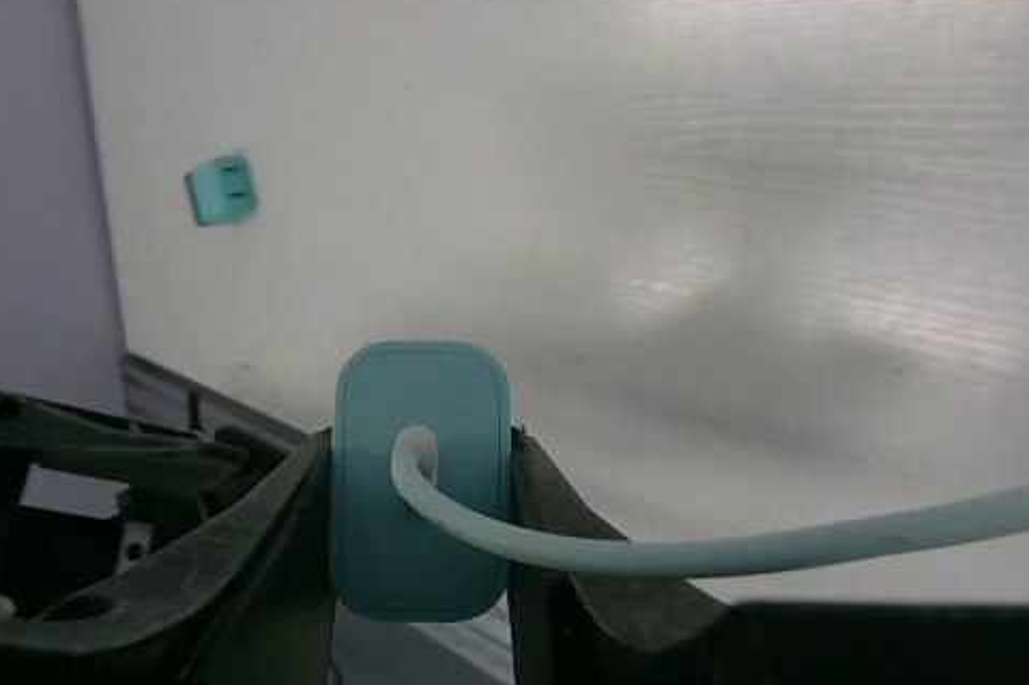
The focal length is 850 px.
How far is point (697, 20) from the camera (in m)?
0.328
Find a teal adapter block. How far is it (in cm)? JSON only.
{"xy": [220, 185], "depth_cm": 57.8}
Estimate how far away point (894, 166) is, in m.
0.288
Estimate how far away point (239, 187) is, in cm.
58.6
